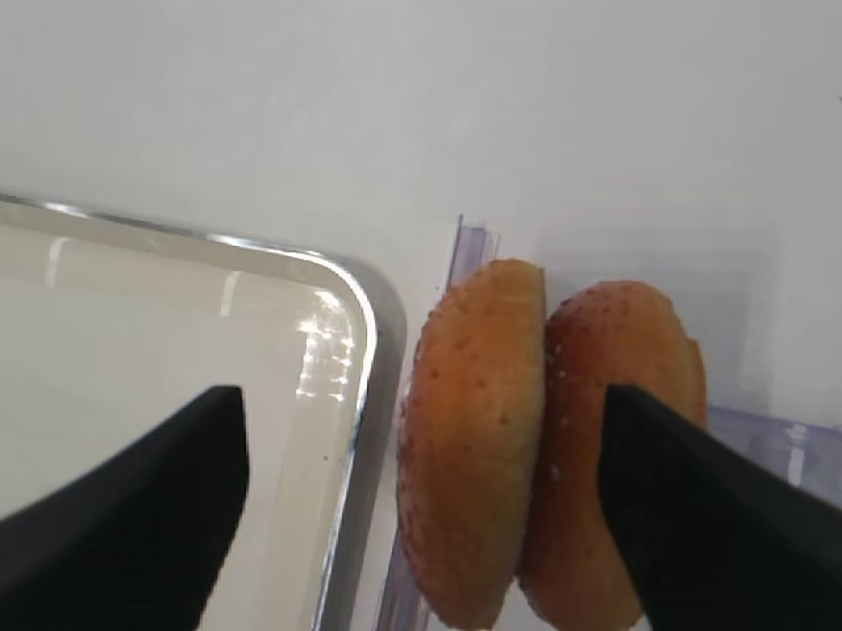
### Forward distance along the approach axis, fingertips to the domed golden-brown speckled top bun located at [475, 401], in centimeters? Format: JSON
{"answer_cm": 0.9}

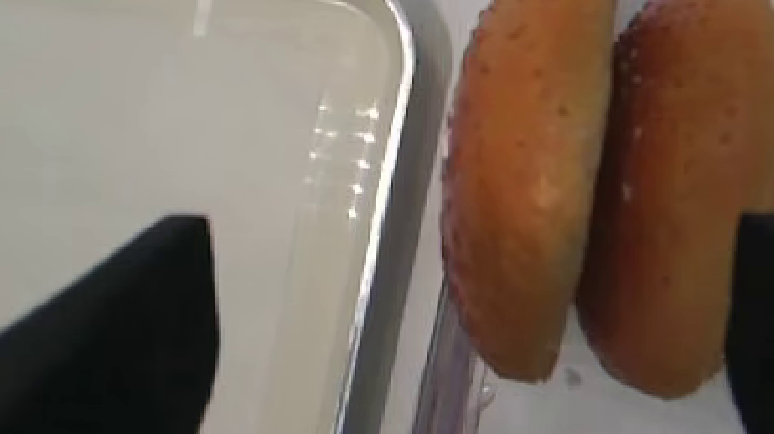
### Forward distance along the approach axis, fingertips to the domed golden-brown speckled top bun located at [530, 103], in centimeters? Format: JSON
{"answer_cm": 4.8}

